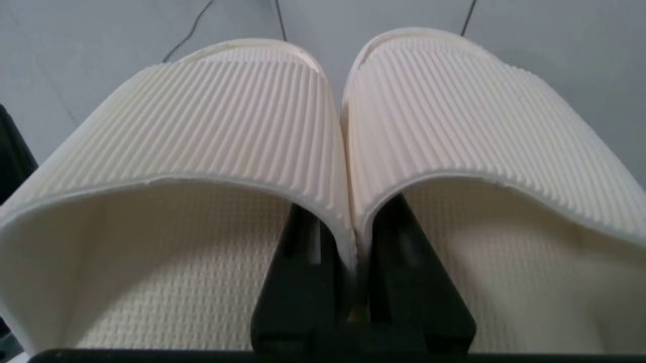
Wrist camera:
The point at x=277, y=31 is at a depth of 454 mm.
